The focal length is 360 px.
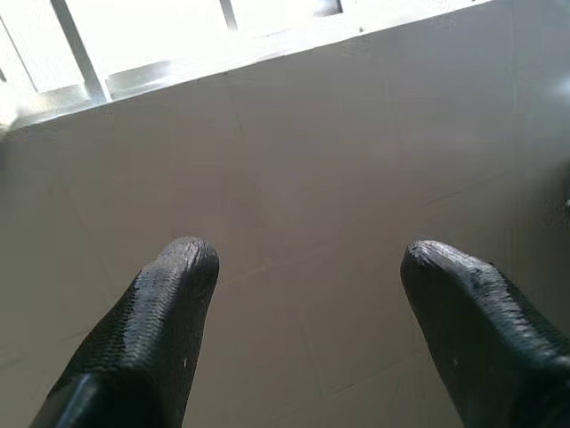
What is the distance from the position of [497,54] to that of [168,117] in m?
0.384

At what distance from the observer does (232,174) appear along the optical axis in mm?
403

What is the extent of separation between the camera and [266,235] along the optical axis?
43.7 cm

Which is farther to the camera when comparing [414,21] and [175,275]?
[414,21]

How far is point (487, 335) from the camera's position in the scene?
6.5 cm

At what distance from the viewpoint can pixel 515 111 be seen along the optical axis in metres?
0.451

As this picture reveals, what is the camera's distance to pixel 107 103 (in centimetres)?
36.2

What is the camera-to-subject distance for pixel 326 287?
0.477 m

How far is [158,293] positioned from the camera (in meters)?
0.070

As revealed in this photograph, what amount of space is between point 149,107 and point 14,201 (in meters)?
0.169

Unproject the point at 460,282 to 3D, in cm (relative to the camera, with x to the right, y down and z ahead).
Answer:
(3.6, 1.4, 7.4)

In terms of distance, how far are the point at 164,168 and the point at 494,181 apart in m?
0.417

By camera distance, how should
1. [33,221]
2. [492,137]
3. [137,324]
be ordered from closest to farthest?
1. [137,324]
2. [33,221]
3. [492,137]

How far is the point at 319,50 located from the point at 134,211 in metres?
0.264

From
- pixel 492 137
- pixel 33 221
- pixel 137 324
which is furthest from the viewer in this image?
pixel 492 137

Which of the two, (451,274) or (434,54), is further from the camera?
(434,54)

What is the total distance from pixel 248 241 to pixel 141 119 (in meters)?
0.177

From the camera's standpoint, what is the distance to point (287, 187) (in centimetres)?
42.2

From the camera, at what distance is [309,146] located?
0.411 m

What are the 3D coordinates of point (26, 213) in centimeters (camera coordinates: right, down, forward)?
(-27.1, -0.1, 37.8)

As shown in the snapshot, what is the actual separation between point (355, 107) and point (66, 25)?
33.2cm

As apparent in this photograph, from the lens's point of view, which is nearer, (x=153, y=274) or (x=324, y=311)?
(x=153, y=274)

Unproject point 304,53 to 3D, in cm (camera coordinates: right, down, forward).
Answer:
(2.0, -16.9, 38.0)
